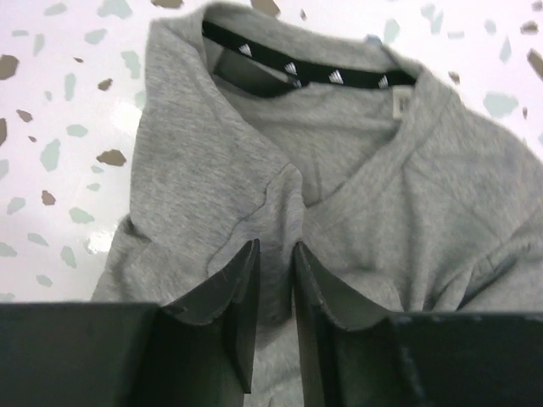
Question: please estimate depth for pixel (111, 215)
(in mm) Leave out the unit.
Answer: 221

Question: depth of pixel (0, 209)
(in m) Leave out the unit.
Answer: 0.22

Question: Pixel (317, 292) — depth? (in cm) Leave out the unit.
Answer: 9

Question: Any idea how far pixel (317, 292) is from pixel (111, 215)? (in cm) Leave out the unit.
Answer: 18

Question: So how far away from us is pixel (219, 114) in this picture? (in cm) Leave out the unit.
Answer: 16

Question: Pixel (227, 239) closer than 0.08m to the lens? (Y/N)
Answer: N

